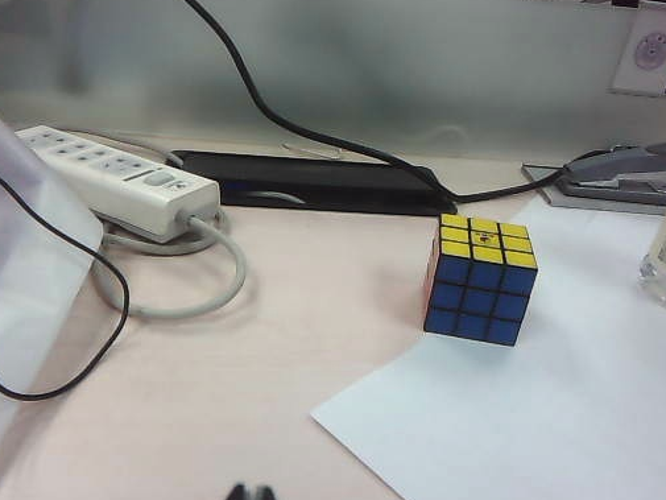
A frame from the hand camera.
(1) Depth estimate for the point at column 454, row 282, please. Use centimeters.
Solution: 36.0
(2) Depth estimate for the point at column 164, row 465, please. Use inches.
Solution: 10.6
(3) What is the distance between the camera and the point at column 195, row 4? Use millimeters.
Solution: 520
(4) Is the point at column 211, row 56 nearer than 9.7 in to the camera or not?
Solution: no
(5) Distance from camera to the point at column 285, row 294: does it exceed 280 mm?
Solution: yes
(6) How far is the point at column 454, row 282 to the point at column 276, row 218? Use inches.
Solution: 7.2
